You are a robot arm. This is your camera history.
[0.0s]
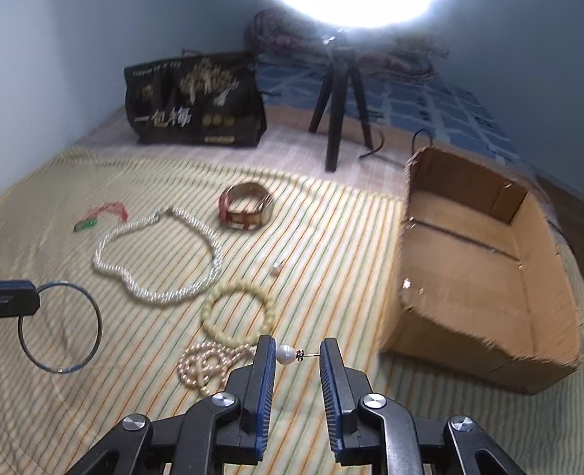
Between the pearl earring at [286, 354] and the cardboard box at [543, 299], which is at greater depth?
the cardboard box

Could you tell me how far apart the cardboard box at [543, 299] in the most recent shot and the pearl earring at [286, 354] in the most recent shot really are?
26.4 cm

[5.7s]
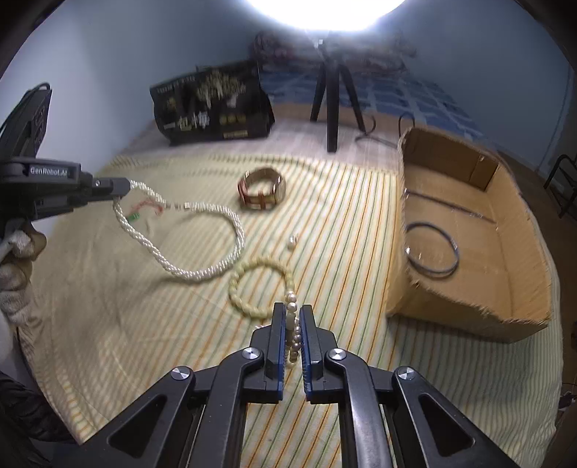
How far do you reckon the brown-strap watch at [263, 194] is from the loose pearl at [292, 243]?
7.0 cm

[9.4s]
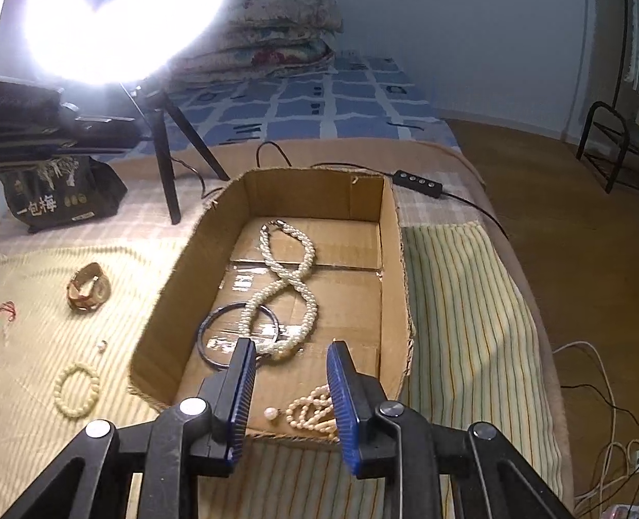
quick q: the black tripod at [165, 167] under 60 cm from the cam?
yes

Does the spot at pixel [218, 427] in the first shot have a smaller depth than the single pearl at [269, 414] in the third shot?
yes

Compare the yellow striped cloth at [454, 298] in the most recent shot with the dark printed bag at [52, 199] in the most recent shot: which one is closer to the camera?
the yellow striped cloth

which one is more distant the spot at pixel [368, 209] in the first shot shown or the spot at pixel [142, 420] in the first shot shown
the spot at pixel [368, 209] in the first shot shown

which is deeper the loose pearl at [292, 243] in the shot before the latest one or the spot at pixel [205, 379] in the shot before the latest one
the loose pearl at [292, 243] in the shot before the latest one

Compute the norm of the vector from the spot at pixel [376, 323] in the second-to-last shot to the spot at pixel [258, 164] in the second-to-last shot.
26.3 cm

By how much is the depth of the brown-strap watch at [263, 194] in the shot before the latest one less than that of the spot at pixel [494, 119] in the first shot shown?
60.0 cm

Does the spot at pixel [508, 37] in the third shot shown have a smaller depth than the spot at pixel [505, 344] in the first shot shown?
no

